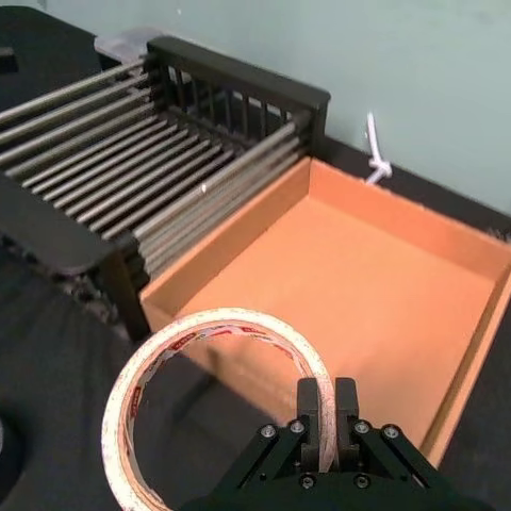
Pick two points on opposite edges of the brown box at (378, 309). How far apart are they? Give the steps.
Actual size ≈ 20.0 cm
Opposite edges: (213, 231), (482, 359)
Apparent size = √((482 - 213)² + (359 - 231)²) = 298 px
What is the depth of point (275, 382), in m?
0.271
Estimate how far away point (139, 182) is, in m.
0.385
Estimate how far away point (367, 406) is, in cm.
26.5
